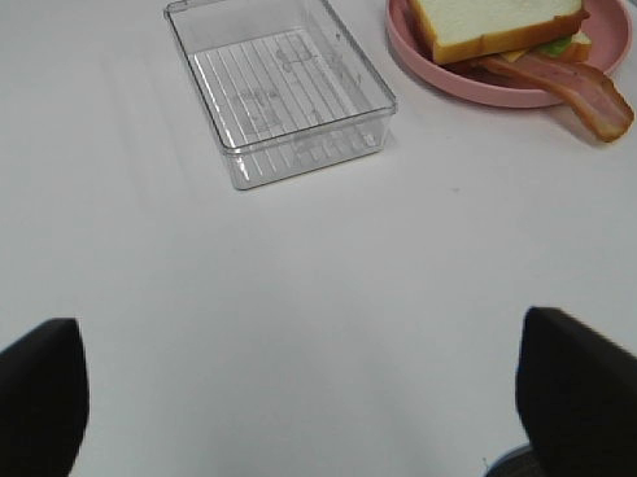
* **the bacon strip fingertip range (inches):** 17
